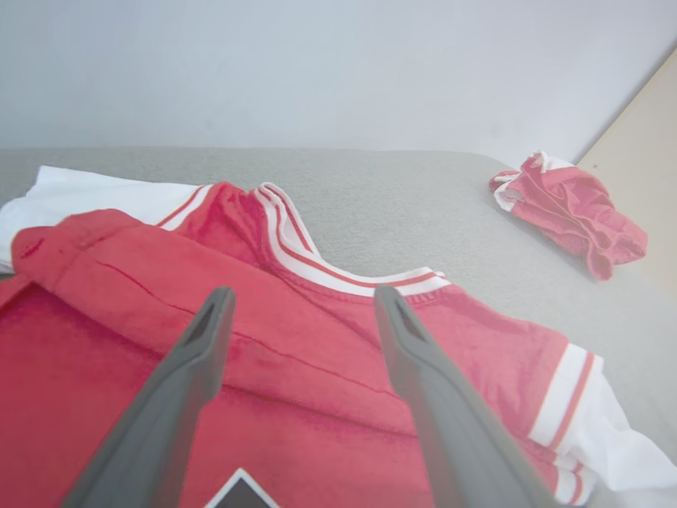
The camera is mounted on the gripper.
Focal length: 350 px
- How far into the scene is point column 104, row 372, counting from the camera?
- 14.9 cm.
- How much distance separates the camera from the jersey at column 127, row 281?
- 15.4 cm.
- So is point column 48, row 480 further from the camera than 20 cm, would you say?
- No.
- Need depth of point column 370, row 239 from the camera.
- 29.1 cm.
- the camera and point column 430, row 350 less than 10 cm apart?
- Yes.
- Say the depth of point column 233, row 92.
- 53.5 cm.
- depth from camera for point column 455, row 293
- 21.3 cm.
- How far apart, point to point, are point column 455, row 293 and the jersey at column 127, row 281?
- 17.8 cm.
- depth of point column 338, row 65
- 60.3 cm.
